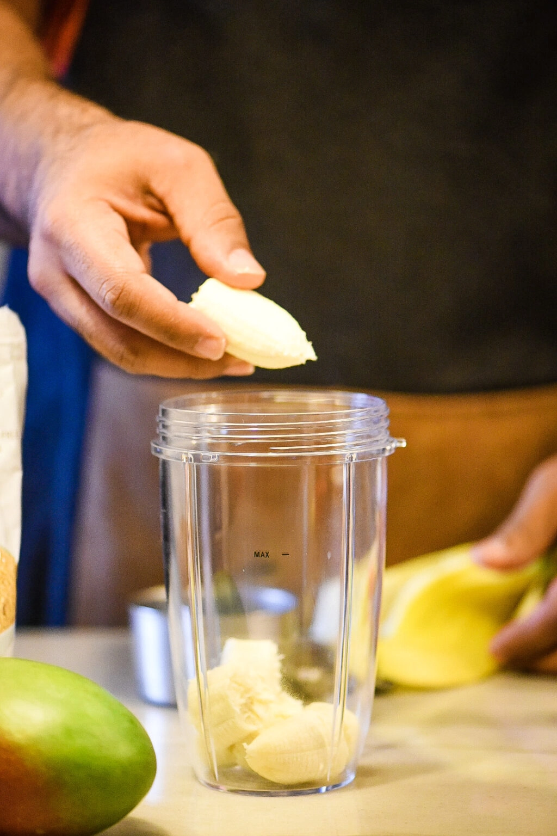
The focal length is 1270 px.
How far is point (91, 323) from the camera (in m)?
0.575
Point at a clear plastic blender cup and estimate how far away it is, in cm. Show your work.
Pixel: (272, 579)
Endpoints: (272, 389), (276, 793)
Span in the image = √((276 - 272)² + (793 - 389)²) = 404 px
Physical span ≈ 16.5 cm
Distance = focal length × physical span / span in the image = 1270 × 16.5 / 404 = 51.9 cm
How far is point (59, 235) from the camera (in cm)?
56.2
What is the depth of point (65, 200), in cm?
56.9
